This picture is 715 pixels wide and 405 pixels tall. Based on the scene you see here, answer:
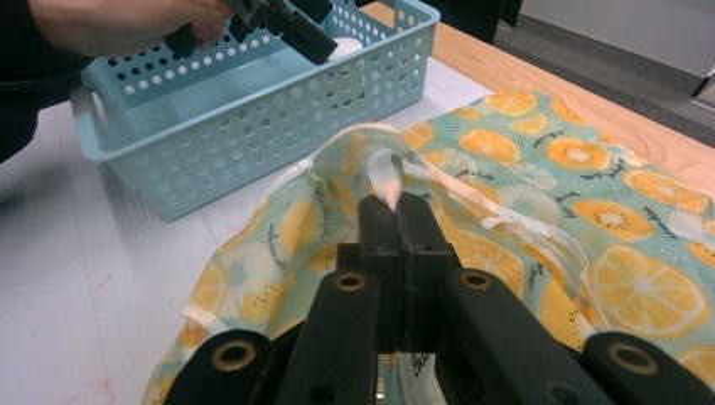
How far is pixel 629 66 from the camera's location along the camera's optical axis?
1.38 meters

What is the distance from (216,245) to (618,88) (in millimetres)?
1585

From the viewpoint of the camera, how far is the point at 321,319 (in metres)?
0.06

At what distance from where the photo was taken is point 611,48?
4.606ft

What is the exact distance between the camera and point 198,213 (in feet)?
1.00

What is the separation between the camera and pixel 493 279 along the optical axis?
7.3 cm

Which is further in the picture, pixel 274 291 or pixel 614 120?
pixel 614 120

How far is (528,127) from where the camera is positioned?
1.055ft

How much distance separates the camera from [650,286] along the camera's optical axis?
0.19 meters

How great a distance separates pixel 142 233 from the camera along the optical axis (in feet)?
0.97

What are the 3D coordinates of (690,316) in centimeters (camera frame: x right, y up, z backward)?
(16.0, -5.5, -17.5)

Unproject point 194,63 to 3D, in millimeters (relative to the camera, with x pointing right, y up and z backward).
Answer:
(-186, 159, -419)

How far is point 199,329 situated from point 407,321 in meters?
0.14

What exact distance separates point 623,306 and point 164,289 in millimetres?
287

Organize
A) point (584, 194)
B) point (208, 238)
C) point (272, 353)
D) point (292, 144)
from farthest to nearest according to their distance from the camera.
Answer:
point (292, 144) → point (208, 238) → point (584, 194) → point (272, 353)

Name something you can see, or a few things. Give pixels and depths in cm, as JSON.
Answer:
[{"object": "basket wall", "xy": [279, 127], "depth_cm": 29.4}]

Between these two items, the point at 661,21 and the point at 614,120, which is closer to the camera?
the point at 614,120

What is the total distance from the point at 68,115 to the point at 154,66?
0.12m
